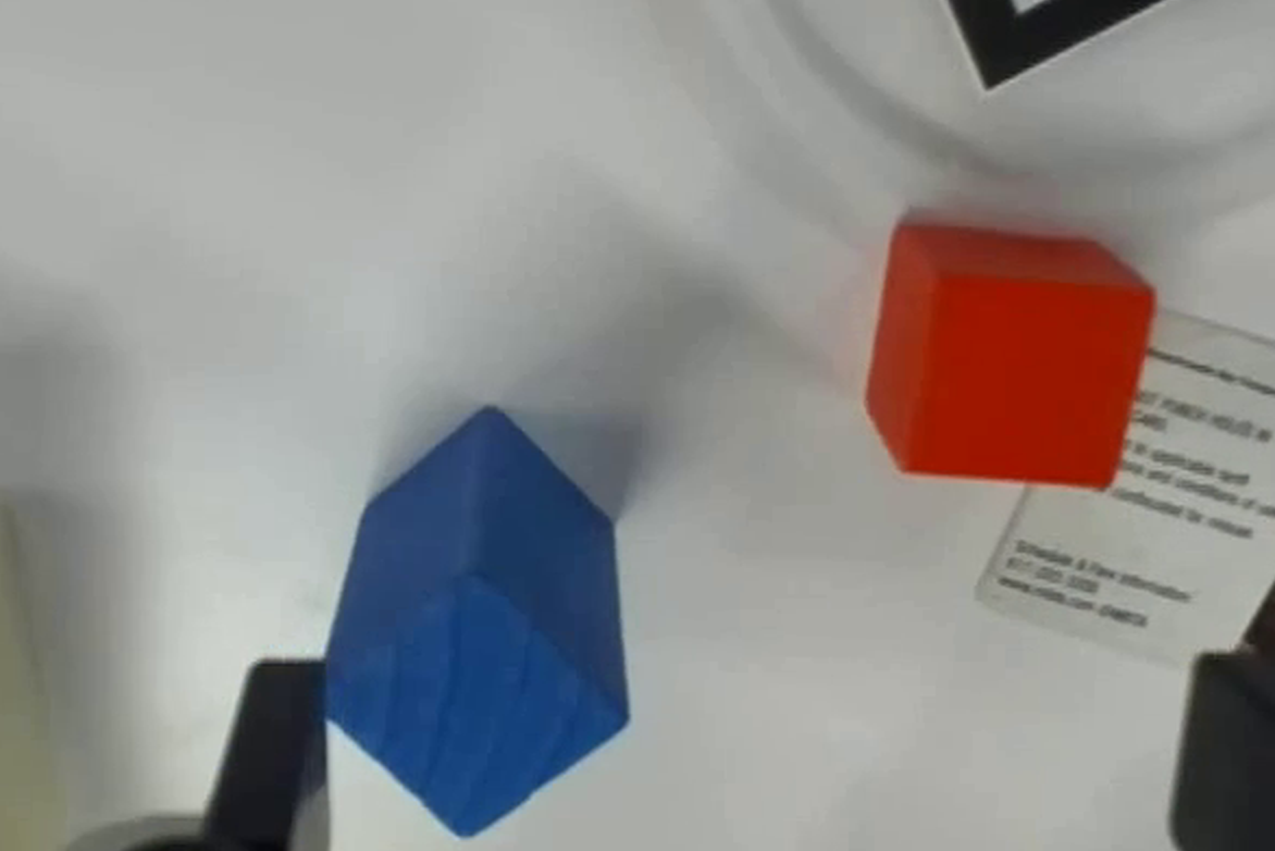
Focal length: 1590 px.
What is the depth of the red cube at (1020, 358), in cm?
21.6
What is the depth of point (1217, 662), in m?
0.152
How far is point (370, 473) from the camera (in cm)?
26.0
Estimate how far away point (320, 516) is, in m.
0.264
